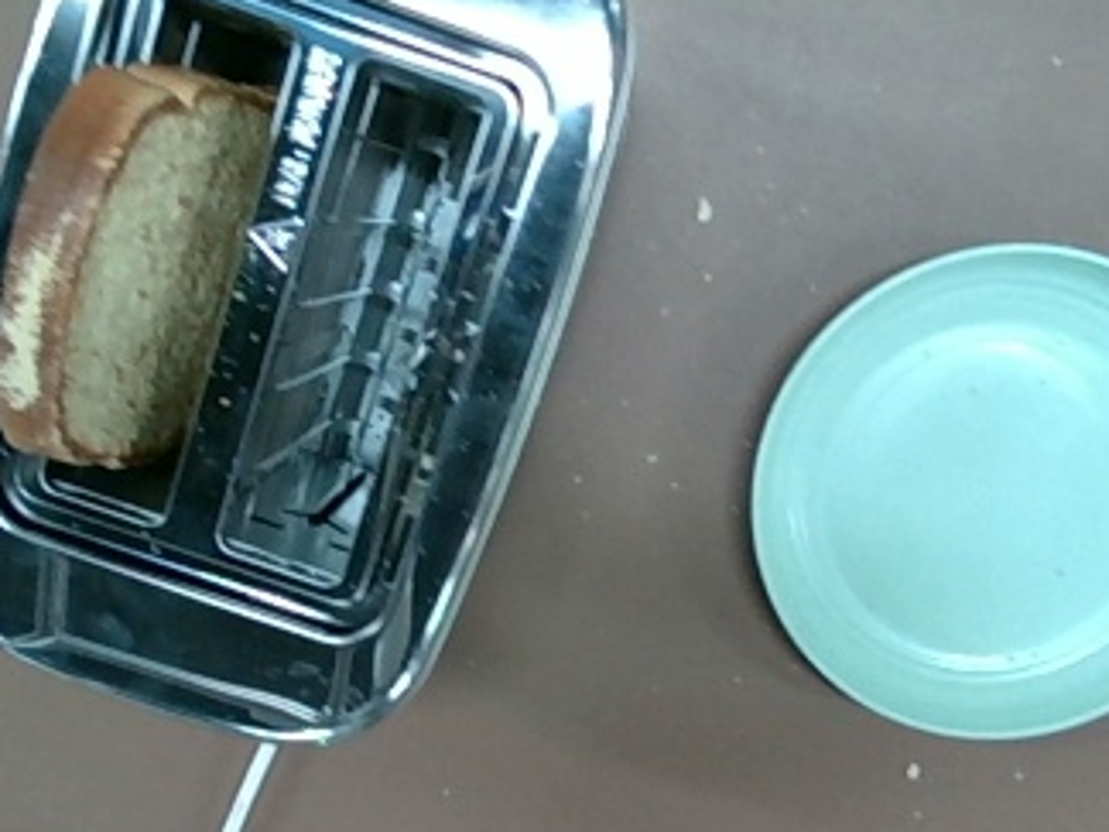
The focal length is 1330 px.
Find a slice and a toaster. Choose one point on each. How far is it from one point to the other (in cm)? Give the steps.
Slice: at (128, 268), depth ≈ 33.2 cm
Toaster: at (480, 231), depth ≈ 34.7 cm
Difference in the image plane ≈ 8.9 cm
Depth difference = 34.7 - 33.2 = 1.5 cm
Total distance = sqrt(difference in the image plane^2 + depth difference^2) = sqrt(8.9^2 + 1.5^2) = 9.0 cm
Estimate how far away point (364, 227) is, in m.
0.356
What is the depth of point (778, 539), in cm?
53.4
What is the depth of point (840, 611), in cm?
54.5
